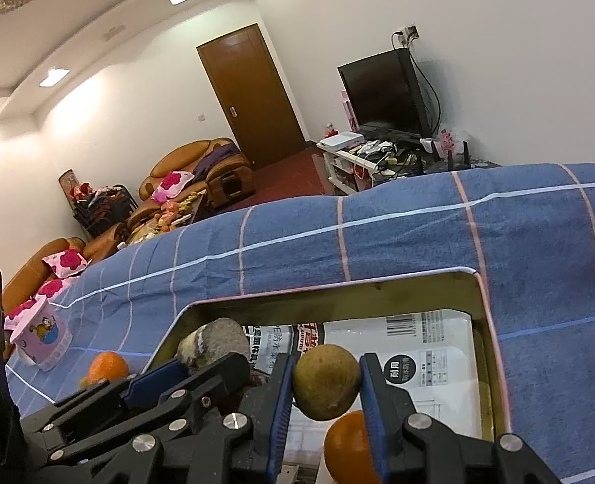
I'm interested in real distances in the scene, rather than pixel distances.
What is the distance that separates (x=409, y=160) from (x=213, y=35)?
378.7cm

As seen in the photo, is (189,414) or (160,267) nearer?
(189,414)

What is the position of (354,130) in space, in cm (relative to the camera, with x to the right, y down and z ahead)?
(40.5, -82.8, 213.4)

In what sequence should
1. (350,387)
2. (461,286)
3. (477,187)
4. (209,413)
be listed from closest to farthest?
(350,387), (209,413), (461,286), (477,187)

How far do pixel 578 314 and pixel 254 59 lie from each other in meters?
4.565

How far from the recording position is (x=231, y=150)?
3505 mm

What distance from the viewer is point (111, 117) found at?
3521 millimetres

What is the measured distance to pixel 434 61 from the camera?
3.707 ft

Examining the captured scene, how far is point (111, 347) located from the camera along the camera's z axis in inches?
11.96

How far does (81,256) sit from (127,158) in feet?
5.396

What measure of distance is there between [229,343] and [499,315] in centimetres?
15.9

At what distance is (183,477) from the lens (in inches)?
2.24

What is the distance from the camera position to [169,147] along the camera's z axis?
12.839 feet

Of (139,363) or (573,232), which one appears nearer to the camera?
(573,232)

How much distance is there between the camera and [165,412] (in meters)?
0.097

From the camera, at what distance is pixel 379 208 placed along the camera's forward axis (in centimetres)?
20.9

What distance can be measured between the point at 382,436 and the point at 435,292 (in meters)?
0.109

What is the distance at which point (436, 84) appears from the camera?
120.9 cm

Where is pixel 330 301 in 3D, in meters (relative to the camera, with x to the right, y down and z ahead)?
(0.020, 0.036, 0.182)

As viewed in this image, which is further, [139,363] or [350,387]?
[139,363]

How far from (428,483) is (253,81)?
4.539 metres

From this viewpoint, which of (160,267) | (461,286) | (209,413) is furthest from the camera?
(160,267)

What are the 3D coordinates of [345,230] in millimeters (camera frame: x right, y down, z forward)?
(34, -8, 213)
